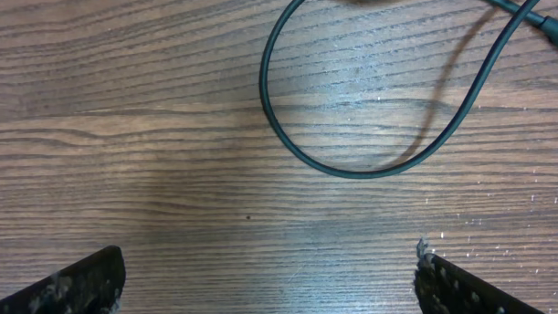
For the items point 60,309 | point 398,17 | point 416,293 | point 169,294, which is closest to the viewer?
point 60,309

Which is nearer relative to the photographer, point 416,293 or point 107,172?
point 416,293

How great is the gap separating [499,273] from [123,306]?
0.229 meters

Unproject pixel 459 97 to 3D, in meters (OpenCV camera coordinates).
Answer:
(0.098, -0.032, 0.161)

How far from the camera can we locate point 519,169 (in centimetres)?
16.5

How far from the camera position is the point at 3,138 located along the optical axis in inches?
6.79

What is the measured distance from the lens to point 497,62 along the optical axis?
0.159m

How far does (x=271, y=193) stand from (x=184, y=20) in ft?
0.350

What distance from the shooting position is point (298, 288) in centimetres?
17.8

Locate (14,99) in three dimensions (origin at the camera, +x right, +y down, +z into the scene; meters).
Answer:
(-0.154, -0.034, 0.169)

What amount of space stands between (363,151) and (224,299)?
12.3 centimetres

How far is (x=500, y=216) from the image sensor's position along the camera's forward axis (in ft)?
0.553

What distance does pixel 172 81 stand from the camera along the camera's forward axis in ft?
0.541

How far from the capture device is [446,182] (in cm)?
16.7

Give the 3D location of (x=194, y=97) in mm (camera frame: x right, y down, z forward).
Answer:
(-47, -33, 166)

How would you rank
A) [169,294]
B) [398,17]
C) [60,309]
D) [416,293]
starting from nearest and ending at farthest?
[60,309] < [416,293] < [398,17] < [169,294]

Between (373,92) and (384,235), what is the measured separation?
0.082m

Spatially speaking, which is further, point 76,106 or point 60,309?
point 76,106

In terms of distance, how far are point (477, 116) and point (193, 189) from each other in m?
0.164

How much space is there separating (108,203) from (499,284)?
0.237 meters

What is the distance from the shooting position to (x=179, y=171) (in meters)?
0.171

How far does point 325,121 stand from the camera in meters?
0.165

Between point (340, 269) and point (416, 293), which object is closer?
point (416, 293)
